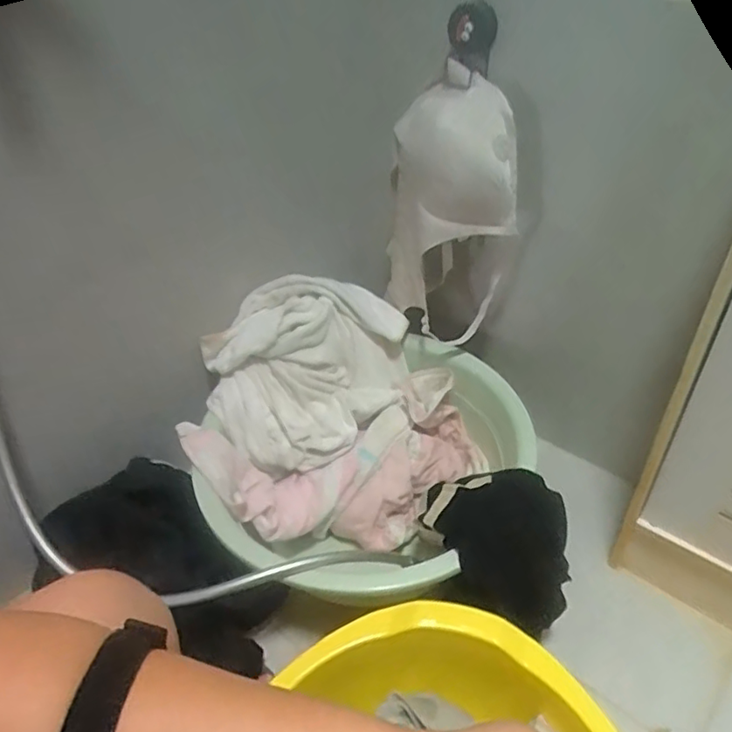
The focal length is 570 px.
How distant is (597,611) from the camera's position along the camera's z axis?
796 mm

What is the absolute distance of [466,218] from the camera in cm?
73.5

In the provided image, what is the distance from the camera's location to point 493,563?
663mm

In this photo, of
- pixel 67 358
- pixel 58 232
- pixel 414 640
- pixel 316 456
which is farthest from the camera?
pixel 67 358

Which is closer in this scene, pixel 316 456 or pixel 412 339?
pixel 316 456

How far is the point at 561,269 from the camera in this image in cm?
84.7

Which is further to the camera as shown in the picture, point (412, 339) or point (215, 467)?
point (412, 339)

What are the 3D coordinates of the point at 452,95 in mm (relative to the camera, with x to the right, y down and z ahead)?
(109, -338, 710)

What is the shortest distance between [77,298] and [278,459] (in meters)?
0.373

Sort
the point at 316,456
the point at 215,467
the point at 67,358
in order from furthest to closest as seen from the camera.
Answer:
the point at 67,358 → the point at 316,456 → the point at 215,467

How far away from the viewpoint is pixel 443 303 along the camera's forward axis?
1089 millimetres

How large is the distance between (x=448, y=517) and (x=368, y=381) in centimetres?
31.1

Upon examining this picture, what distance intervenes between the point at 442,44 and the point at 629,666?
0.887m

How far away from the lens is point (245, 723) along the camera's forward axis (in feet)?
0.761

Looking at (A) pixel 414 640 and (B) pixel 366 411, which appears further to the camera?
(B) pixel 366 411

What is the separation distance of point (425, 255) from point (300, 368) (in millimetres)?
255

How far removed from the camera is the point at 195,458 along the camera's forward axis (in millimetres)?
762

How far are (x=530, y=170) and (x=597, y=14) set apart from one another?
0.627 feet

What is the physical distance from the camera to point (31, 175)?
0.538 metres

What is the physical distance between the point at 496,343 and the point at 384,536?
0.375m

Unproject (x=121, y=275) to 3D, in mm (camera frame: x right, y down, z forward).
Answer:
(-353, -131, 821)

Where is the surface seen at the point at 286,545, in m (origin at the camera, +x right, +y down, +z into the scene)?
(-0.111, 0.248, 0.787)

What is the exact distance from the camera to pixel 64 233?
2.198 ft
